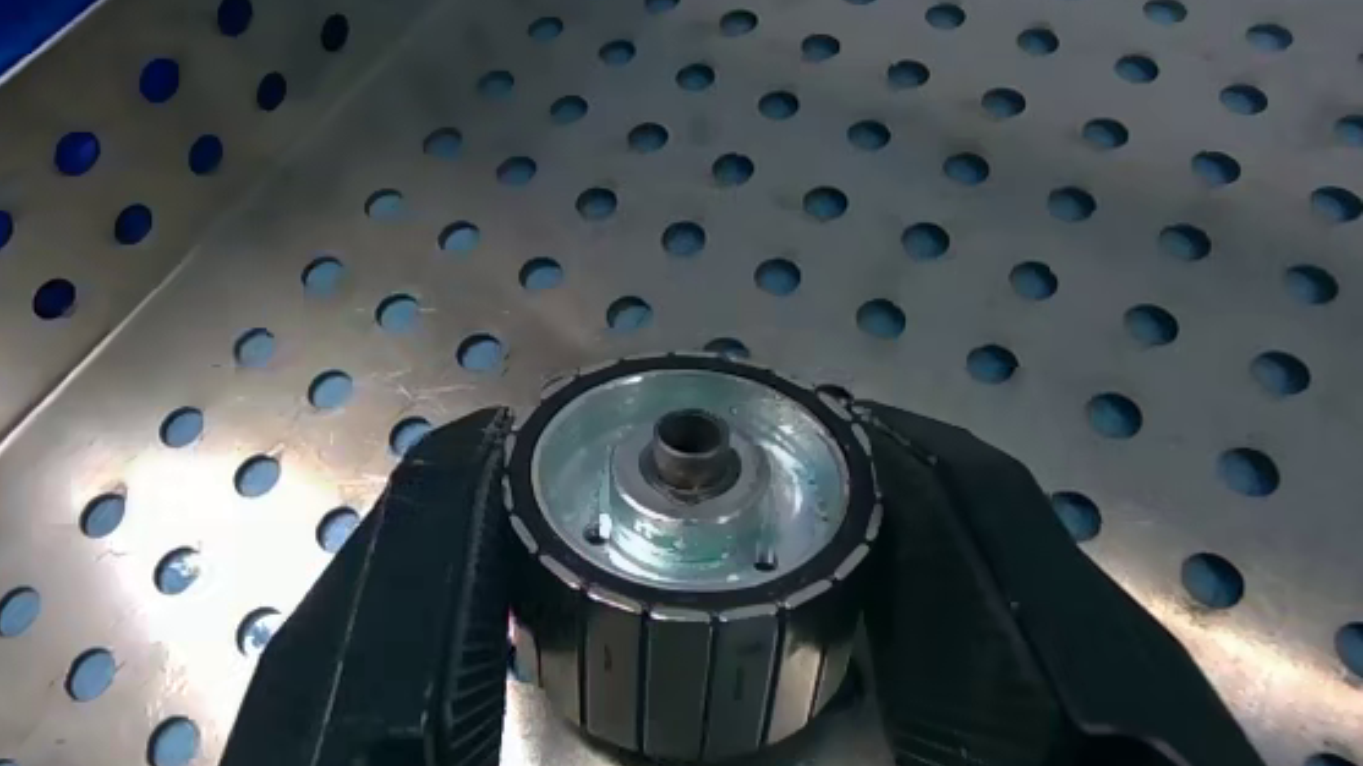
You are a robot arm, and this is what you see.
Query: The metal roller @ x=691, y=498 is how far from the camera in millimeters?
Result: around 85 millimetres
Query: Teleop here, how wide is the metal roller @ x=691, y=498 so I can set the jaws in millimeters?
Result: around 29 millimetres
